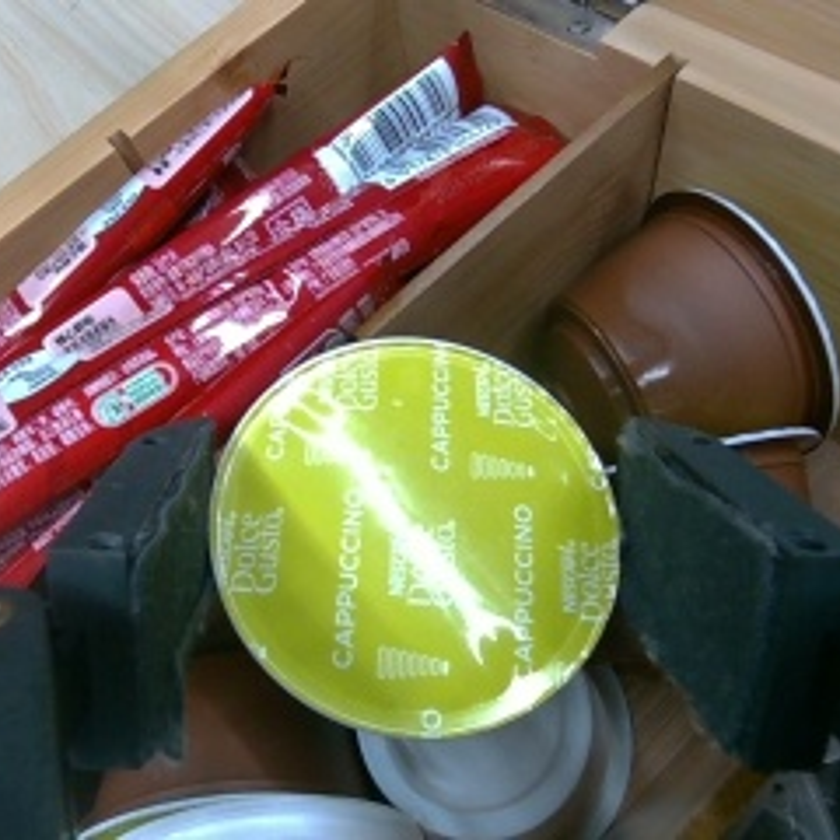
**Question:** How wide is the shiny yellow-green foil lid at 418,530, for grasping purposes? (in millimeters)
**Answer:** Around 46 millimeters, I'd say.

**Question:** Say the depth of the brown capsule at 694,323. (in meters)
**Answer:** About 0.120 meters from the camera.

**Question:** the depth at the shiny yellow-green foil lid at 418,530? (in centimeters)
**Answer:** 8.5 centimeters from the camera.

